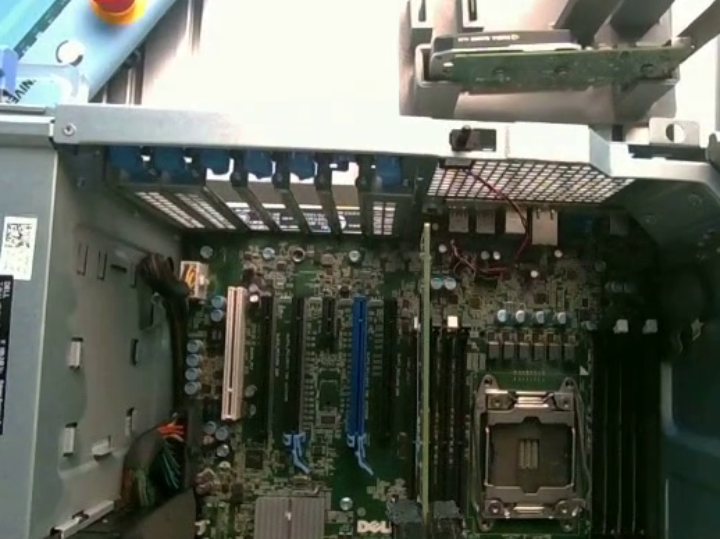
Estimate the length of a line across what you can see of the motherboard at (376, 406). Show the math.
Physical size ≈ 27.0 cm
Endpoints: (189, 415), (593, 396)
Size in the image = √((593 − 189)² + (415 − 396)²) = 404 px
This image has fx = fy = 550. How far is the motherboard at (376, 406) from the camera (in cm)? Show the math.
Depth = focal length × physical size ÷ size in the image = 550 × 27.0 ÷ 404 = 36.8 cm
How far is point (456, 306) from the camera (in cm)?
37.7
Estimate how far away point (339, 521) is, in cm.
36.2
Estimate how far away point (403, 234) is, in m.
0.371
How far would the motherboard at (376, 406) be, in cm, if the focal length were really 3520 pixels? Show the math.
Depth = focal length × physical size ÷ size in the image = 3520 × 27.0 ÷ 404 = 235.2 cm
